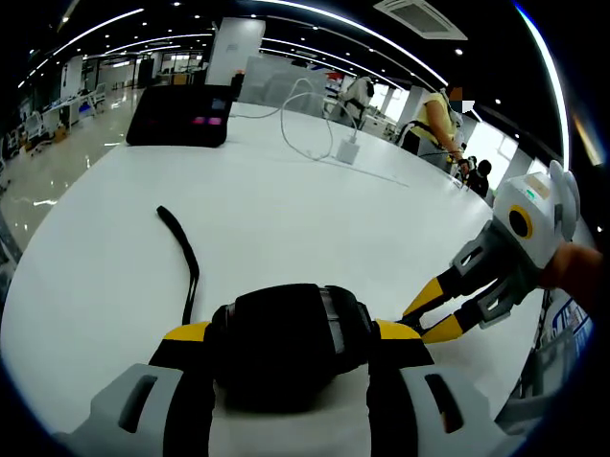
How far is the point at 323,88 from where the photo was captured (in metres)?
0.952

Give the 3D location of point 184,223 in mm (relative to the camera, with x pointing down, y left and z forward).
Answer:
(-6, 139, 204)

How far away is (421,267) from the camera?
270mm

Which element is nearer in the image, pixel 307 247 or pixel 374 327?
pixel 374 327

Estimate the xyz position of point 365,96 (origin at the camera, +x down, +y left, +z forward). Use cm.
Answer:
(-166.7, -78.1, 207.4)

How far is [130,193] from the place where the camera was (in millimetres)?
209

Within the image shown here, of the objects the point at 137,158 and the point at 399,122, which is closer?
the point at 137,158

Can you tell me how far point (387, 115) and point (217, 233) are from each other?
655.9cm

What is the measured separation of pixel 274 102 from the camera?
0.928 metres

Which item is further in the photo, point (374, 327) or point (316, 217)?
point (316, 217)

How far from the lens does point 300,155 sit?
17.47 inches

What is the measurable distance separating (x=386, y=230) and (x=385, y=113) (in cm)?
644.6

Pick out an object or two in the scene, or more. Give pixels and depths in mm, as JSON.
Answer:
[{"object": "dark tablet", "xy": [182, 114], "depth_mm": 304}, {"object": "black tape measure case", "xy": [286, 339], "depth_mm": 72}]

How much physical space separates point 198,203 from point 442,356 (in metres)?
0.359

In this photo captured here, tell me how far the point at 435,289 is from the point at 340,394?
0.416ft

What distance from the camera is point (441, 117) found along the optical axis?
3.274 ft

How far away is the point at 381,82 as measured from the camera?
488.2 centimetres

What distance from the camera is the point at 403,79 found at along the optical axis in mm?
4471
